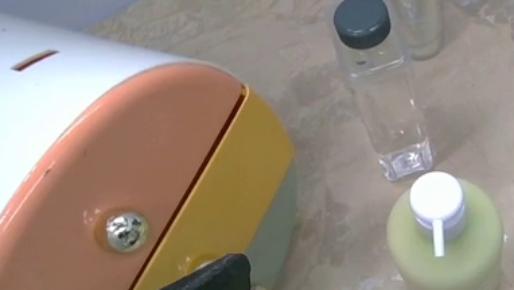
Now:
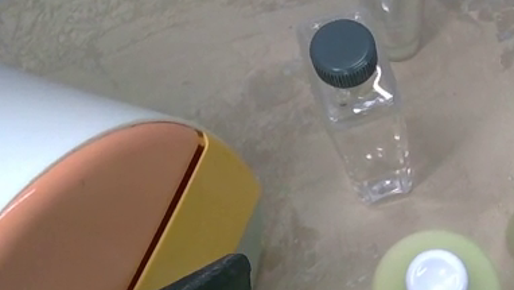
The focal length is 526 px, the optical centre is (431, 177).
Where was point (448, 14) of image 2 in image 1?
[467, 19]
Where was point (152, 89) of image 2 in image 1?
hidden
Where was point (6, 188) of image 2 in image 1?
[94, 92]
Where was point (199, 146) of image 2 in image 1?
[241, 96]
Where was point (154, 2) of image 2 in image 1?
[214, 20]
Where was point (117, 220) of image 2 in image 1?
[174, 137]
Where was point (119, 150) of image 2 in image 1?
[177, 78]
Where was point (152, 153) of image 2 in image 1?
[203, 88]
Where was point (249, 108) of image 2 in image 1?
[291, 103]
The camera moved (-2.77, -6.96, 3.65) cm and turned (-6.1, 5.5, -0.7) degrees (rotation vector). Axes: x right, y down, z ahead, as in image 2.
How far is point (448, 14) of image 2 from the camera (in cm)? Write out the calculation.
Same point in image 1: (467, 19)
Lens distortion: small
Corrected for the turn = (467, 19) rotated by (6.1, -5.5, 0.7) degrees = (419, -44)
Parallax in y = -44 - 14 = -58 px
Pixels from centre = -44 - 177 = -221 px
Depth = (focal length × move down - pixels from centre × move ahead) / parallax = (526 × (-6.96) - (-221) × 3.65) / (-58) = (-3660.96 - (-806.65)) / (-58) = -2854.31 / (-58) = 49.2 cm
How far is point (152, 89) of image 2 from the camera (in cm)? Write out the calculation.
Same point in image 1: hidden, so can't triangulate
Depth by eye ≈ 47.0 cm
